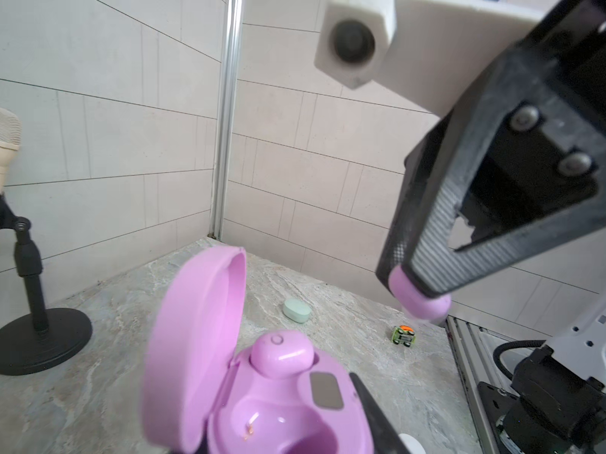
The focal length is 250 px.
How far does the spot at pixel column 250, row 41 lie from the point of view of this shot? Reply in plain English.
Somewhere near 68.1 centimeters.

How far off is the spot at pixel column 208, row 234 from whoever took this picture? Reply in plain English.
Estimated at 84.0 centimeters.

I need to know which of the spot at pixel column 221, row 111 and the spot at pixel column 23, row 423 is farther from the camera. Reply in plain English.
The spot at pixel column 221, row 111, I'd say.

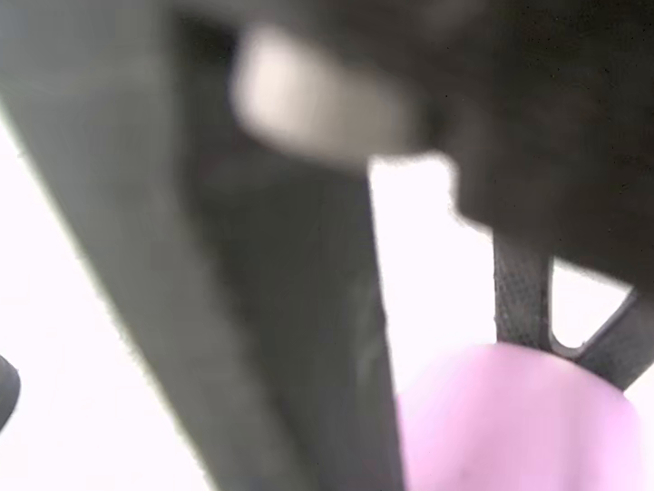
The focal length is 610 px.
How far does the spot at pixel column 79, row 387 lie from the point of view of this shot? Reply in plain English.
Somewhere near 43.4 centimeters.

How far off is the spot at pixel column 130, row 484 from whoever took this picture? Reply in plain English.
Estimated at 36.1 centimeters.

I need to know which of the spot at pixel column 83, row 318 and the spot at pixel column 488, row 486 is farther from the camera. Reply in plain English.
The spot at pixel column 83, row 318, I'd say.

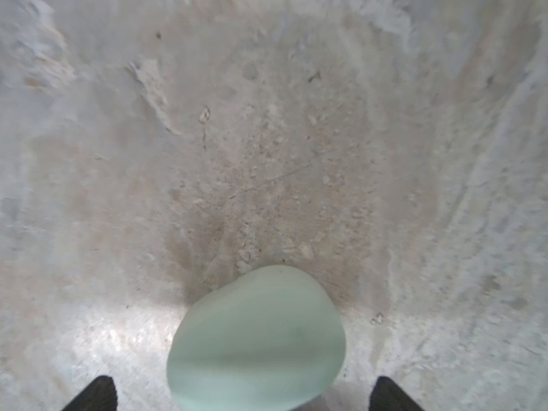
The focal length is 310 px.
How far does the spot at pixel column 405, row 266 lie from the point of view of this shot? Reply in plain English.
Somewhere near 12.0 centimeters.

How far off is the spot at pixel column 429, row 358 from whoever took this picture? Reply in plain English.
Estimated at 12.7 centimeters.

